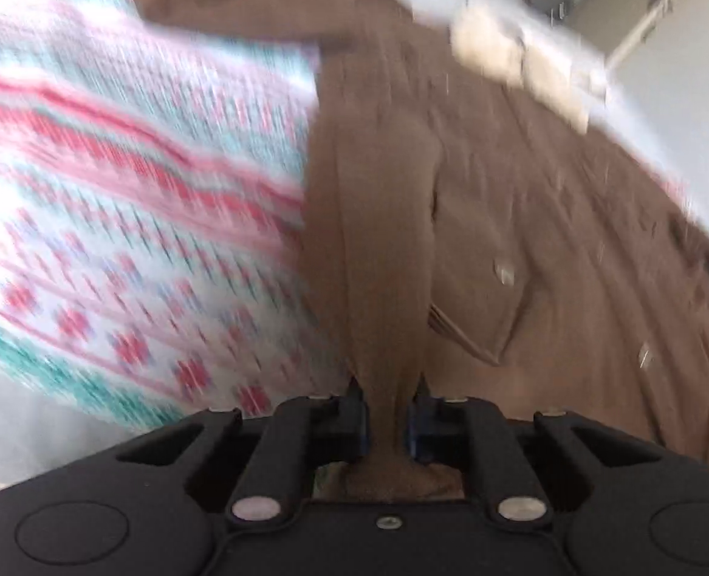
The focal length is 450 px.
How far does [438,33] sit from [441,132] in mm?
277

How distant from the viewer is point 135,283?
0.625ft

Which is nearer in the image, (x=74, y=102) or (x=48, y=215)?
(x=48, y=215)

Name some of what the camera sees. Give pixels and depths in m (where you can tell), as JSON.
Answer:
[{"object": "patterned blanket", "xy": [94, 178], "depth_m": 0.208}, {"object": "cream fleece collar", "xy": [513, 56], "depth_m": 0.596}, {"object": "large brown coat", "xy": [550, 226]}]

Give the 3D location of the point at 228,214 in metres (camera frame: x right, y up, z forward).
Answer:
(-0.068, 0.039, 0.238)

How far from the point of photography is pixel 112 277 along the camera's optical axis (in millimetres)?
186

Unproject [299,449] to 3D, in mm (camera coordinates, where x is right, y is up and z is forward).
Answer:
(-11, -31, 83)

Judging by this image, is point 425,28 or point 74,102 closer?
point 74,102

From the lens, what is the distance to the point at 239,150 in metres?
0.27

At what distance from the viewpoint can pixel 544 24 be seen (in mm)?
1233

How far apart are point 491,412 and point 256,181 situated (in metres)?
0.21

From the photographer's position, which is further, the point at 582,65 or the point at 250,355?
the point at 582,65

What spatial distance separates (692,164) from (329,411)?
6.664ft

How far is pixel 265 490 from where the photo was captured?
0.07 meters

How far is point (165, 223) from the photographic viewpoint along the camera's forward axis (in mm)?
216

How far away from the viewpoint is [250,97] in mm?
306

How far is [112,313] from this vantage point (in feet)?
0.58

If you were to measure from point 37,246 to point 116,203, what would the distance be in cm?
4.9
